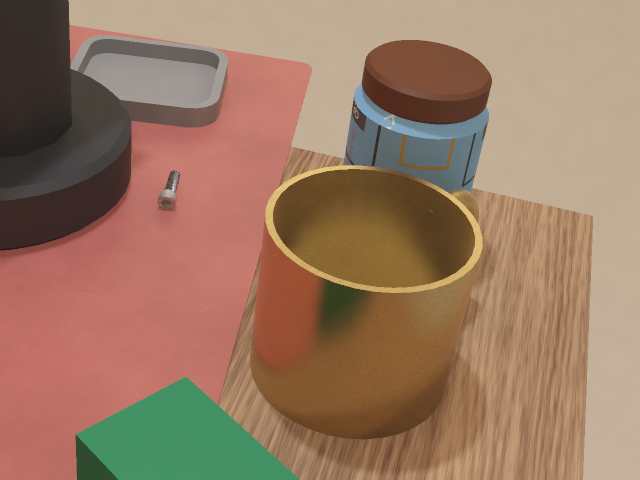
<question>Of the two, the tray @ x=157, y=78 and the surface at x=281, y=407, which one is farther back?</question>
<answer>the tray @ x=157, y=78</answer>
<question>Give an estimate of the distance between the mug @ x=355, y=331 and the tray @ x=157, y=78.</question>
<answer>309 mm</answer>
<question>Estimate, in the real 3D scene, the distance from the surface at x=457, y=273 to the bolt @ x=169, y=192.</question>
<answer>193 mm</answer>
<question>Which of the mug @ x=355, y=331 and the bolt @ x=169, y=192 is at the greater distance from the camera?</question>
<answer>the bolt</answer>
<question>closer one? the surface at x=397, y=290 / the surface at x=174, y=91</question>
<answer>the surface at x=397, y=290</answer>
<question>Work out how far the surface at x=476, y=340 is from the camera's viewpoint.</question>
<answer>471 mm</answer>
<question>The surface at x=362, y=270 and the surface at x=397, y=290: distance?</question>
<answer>98 mm</answer>
